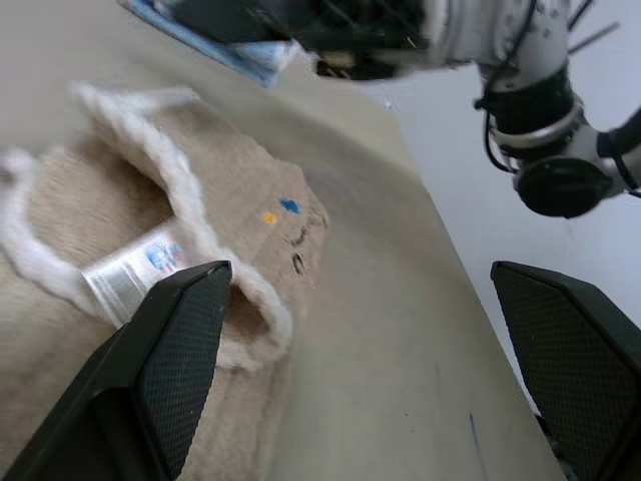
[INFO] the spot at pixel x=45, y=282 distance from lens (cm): 13.1
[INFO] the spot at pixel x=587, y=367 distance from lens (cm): 6.7
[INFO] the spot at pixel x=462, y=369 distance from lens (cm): 24.5
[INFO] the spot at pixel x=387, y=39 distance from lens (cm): 17.0
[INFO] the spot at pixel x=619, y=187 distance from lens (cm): 32.4
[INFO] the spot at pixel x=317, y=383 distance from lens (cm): 17.9
